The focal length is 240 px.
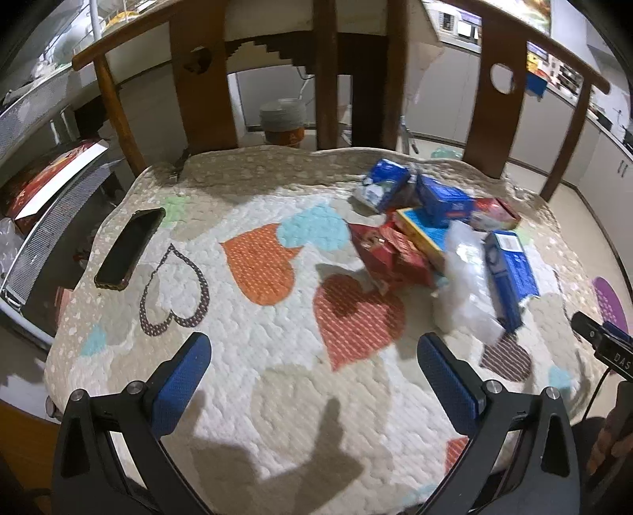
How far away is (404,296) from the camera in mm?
233

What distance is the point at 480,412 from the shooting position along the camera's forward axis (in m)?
0.054

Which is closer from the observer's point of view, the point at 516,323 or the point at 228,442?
the point at 228,442

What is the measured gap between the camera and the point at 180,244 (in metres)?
0.297

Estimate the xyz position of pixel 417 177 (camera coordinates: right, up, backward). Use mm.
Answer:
(121, 102, -257)

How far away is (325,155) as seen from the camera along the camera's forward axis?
1.050 feet

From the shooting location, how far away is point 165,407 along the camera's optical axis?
6.2 cm

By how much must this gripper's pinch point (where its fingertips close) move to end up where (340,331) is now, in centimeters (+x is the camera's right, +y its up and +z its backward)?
(2.4, -2.7, -8.4)

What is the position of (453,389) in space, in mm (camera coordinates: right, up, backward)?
(51, -46, -70)

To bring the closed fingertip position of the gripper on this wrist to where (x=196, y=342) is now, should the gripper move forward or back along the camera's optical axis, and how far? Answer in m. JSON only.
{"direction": "back", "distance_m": 0.036}

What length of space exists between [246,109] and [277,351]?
167.2 cm

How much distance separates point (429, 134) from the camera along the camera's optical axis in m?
1.339

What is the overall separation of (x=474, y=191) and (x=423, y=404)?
35.3 cm

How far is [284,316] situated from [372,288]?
91 mm

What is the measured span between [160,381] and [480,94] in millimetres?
452

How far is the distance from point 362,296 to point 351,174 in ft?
0.666

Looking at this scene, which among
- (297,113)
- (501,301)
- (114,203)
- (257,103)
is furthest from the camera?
(257,103)

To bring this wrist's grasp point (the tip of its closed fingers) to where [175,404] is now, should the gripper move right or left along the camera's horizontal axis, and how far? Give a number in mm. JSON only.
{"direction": "left", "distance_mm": 52}

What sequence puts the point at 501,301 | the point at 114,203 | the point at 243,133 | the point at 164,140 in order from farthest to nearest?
1. the point at 243,133
2. the point at 164,140
3. the point at 114,203
4. the point at 501,301

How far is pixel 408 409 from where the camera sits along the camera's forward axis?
0.166m

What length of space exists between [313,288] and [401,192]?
181mm

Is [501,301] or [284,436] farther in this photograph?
[501,301]

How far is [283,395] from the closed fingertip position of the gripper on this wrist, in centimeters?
9.4

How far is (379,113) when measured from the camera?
0.956ft

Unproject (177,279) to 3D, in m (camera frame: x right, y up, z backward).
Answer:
(-0.168, -0.018, -0.263)

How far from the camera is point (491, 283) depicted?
0.778ft

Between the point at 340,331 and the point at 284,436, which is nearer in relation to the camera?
the point at 284,436
